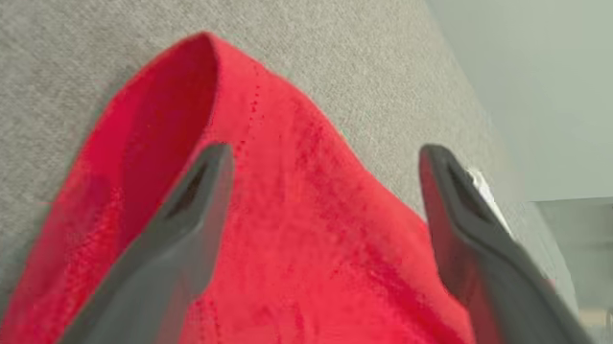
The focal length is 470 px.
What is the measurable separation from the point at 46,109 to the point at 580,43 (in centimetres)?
66.2

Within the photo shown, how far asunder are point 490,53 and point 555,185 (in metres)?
0.34

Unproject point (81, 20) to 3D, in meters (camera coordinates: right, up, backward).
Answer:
(-0.060, 0.040, -0.122)

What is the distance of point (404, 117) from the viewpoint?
27.4 centimetres

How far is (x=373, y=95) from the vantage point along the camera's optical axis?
0.24 meters

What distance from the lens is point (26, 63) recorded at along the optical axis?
111 millimetres

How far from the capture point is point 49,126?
0.377 ft

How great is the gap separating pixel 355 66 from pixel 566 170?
72.0 cm

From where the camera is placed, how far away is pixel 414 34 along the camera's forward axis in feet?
0.97

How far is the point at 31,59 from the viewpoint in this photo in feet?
0.37

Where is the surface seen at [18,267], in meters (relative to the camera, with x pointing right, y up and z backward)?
(-0.066, -0.022, -0.108)

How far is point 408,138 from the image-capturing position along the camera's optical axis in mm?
272

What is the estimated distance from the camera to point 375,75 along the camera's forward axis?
249mm

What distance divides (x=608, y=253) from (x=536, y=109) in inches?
132.65

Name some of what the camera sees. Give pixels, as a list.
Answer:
- red hem (290, 282)
